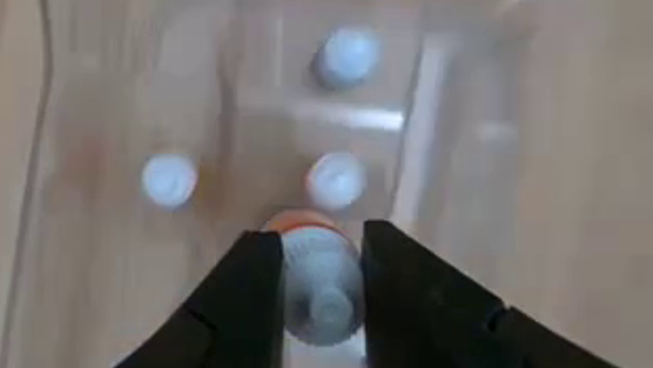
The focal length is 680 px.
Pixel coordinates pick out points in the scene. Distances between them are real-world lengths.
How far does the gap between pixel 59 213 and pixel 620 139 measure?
8.61 inches

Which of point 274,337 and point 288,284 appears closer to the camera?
point 274,337

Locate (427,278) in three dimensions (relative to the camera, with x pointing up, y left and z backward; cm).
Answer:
(-1.1, -1.2, -8.4)

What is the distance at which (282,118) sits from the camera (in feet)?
0.851

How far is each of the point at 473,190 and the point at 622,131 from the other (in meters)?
0.063

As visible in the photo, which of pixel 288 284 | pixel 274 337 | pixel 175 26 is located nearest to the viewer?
pixel 274 337

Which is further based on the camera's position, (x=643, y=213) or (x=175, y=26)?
(x=643, y=213)

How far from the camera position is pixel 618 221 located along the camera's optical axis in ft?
0.907

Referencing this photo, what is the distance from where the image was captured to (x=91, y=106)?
0.251 m

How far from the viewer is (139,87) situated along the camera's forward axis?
253 millimetres

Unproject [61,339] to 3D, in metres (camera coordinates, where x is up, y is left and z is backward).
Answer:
(-0.060, 0.102, -0.254)

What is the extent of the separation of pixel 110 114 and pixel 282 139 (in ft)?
0.220

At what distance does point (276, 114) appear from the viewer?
25.9 cm

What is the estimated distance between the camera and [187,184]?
0.215m

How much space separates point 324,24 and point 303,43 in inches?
0.43

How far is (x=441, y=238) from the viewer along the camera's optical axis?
0.269 metres

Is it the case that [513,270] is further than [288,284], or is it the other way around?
[513,270]

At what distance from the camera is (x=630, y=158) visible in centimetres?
27.6

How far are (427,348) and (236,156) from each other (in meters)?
0.192

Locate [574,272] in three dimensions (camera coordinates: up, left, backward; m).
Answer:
(-0.033, -0.094, -0.275)

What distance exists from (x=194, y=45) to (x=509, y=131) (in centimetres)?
12.6

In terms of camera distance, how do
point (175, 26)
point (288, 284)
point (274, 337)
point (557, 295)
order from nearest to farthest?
1. point (274, 337)
2. point (288, 284)
3. point (175, 26)
4. point (557, 295)

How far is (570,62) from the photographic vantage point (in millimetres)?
271
